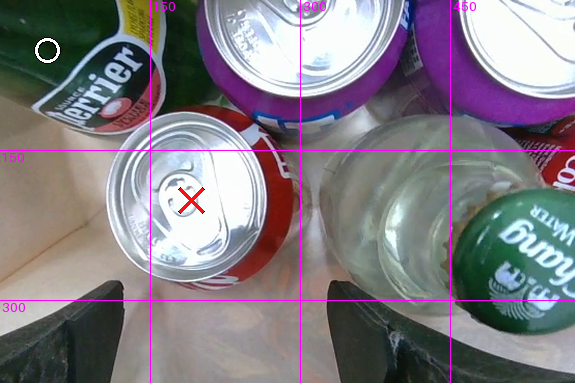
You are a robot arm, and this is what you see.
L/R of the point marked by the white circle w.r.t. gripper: left
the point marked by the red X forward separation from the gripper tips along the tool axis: 0.4 in
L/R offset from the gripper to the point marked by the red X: left 0.4 in
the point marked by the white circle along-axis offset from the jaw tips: 0.7 in
